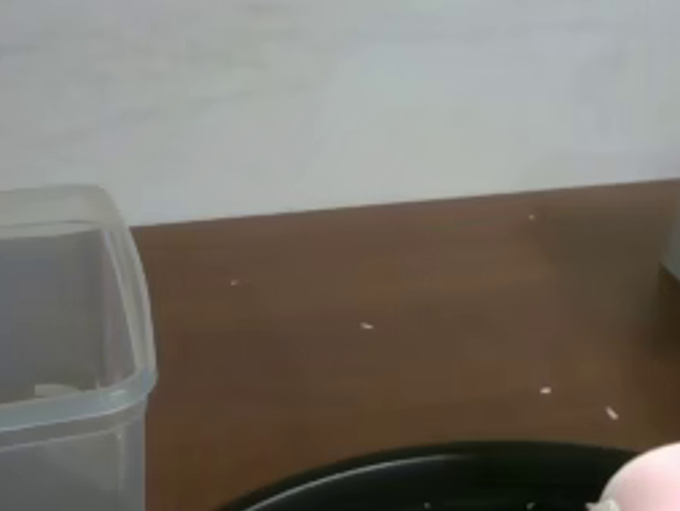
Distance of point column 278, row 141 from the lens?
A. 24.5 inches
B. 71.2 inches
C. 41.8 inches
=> A
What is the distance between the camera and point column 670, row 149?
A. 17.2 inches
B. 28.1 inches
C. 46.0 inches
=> B
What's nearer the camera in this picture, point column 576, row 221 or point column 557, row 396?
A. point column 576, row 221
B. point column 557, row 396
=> B
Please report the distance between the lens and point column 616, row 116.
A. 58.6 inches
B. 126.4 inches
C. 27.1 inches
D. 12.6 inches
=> C
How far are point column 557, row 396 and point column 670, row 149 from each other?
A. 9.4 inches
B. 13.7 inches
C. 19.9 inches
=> B
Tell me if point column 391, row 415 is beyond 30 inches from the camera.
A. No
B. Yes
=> A
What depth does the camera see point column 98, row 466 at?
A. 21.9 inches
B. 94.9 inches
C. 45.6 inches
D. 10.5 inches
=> D
